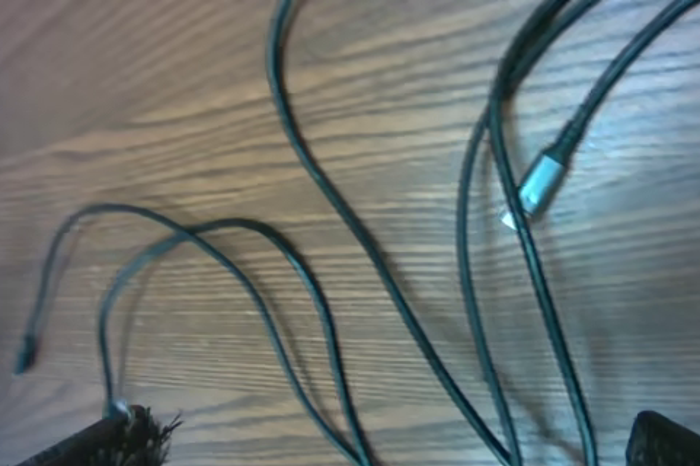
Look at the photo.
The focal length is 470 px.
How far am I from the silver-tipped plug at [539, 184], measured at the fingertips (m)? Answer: I estimate 0.11 meters.
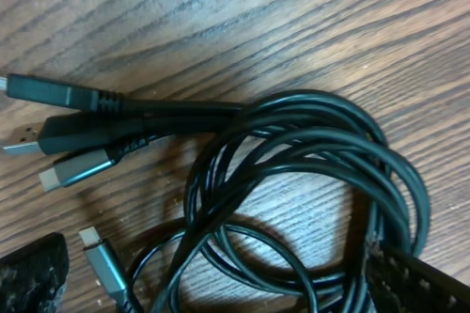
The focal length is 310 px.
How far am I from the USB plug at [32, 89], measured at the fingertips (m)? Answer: I estimate 0.09 meters.
